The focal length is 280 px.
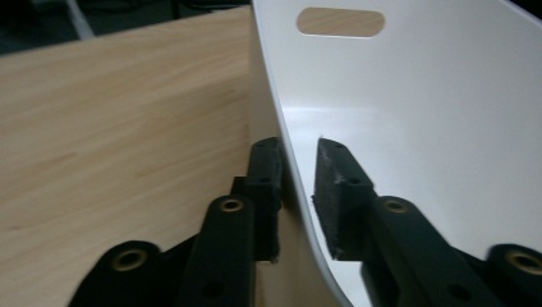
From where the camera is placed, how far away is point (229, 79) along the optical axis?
0.344 m

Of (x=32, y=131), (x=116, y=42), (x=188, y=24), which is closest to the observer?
(x=32, y=131)

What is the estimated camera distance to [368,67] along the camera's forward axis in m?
0.291

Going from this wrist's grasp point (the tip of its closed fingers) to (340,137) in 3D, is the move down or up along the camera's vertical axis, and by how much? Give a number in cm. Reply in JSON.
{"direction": "up", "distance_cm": 2.3}

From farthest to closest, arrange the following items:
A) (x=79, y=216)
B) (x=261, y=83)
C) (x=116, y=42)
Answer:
(x=116, y=42)
(x=79, y=216)
(x=261, y=83)

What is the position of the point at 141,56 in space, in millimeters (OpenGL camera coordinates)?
(-167, 125, -357)

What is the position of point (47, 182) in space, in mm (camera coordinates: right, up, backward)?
(-186, -24, -230)

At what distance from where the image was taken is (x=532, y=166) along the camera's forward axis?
0.204m

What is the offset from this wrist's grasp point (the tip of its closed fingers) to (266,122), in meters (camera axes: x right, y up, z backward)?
(-0.012, 0.023, -0.030)

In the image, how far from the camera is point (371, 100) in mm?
312

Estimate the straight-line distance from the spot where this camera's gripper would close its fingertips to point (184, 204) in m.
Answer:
0.147

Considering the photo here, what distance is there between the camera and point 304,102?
0.306 m

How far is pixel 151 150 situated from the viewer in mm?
262

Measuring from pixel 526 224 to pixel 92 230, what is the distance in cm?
32.2

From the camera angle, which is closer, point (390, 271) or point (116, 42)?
point (390, 271)

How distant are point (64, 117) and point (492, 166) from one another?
0.399 metres

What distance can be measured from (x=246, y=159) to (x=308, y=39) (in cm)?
13.1

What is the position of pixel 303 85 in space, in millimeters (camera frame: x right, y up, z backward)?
(36, 73, -296)

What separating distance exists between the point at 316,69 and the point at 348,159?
8.55 inches

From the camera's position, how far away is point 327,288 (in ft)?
0.214

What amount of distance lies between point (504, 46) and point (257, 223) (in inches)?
10.29

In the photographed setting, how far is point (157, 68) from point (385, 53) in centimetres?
26.6

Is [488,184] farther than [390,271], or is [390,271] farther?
[488,184]

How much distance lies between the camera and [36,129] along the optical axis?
0.869ft

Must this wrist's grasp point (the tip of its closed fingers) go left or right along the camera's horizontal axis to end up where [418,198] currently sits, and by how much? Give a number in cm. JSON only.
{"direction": "right", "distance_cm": 12.4}

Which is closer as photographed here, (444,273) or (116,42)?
(444,273)

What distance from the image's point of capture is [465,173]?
0.800ft
